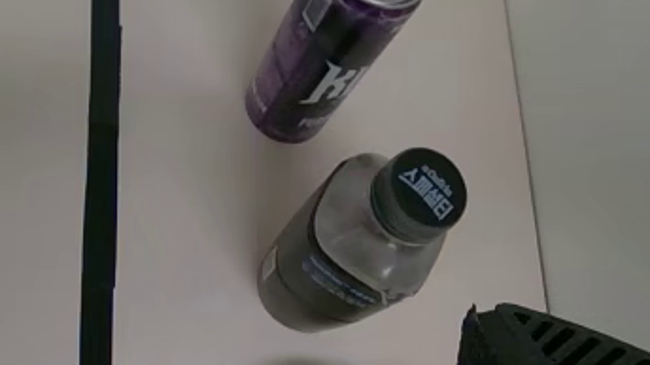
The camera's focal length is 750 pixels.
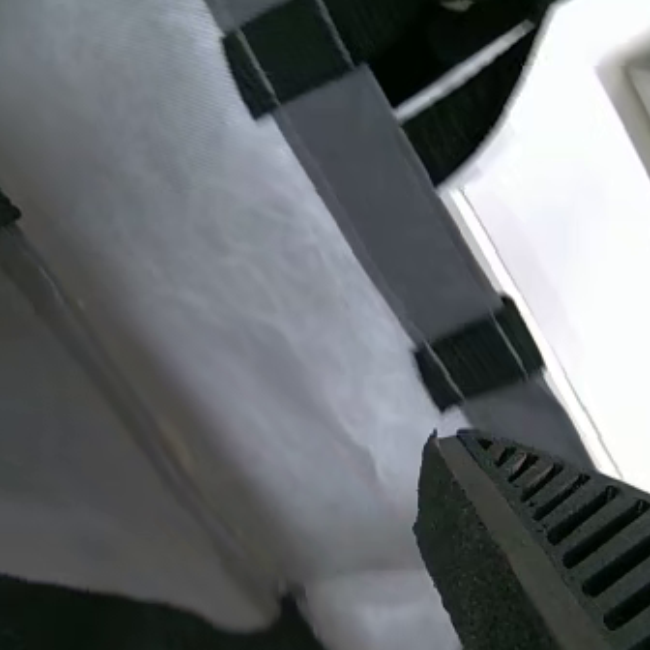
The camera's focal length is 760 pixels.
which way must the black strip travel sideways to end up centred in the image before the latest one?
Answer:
right
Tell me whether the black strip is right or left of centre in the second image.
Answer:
right
